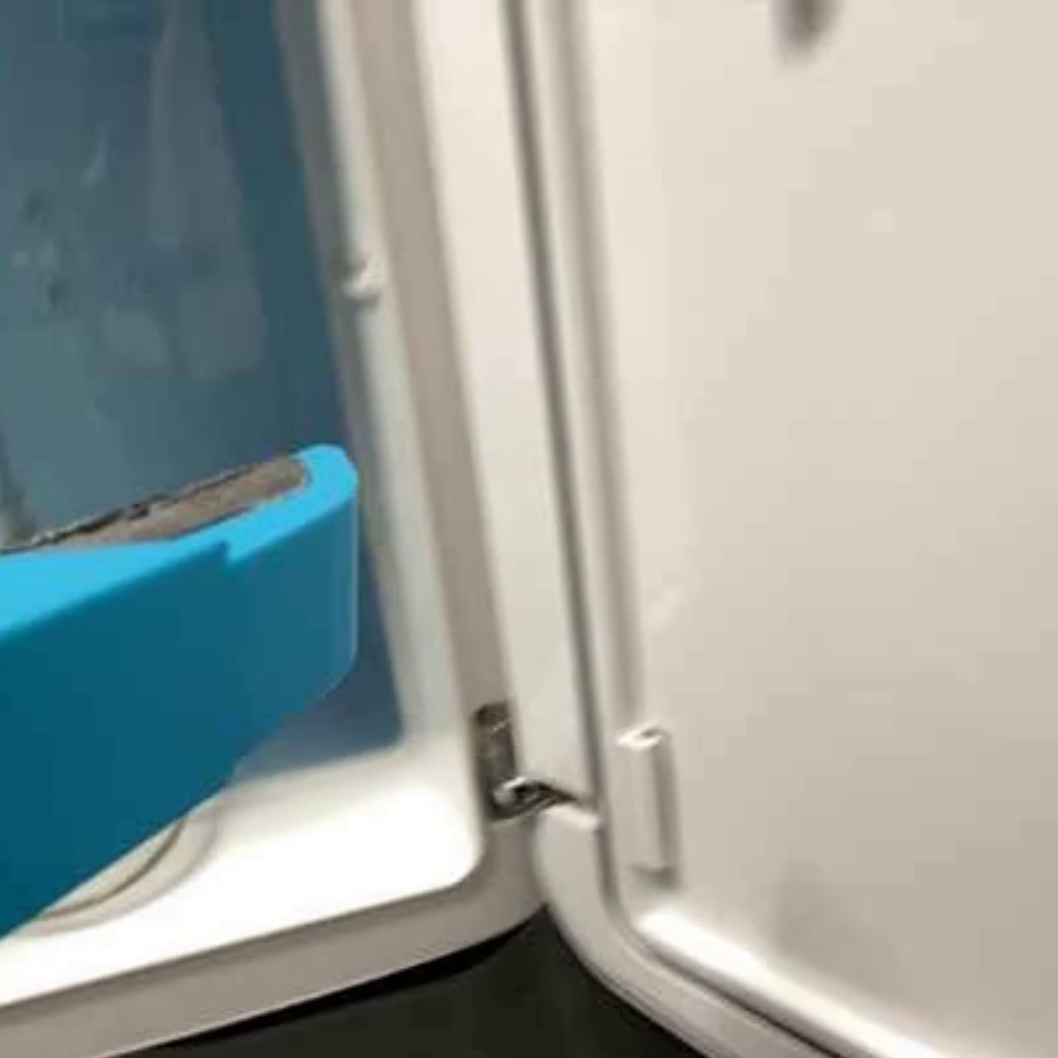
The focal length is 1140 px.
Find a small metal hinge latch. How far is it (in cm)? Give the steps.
Position in the image: (513, 794)
Opposite edges: (493, 701), (533, 812)
Span in the image = sqrt((533 - 493)^2 + (812 - 701)^2) = 118 px
Actual span: about 3.1 cm
Distance from the camera = focal length * actual span / span in the image = 1140 * 3.1 / 118 = 29.9 cm
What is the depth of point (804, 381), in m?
0.196
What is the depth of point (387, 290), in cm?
26.3
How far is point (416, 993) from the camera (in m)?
0.315
